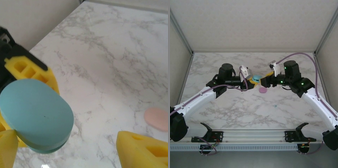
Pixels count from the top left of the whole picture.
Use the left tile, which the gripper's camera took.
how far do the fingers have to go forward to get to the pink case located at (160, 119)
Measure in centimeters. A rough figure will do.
18 cm
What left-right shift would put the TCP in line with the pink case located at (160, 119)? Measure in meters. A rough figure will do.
Right by 0.21 m
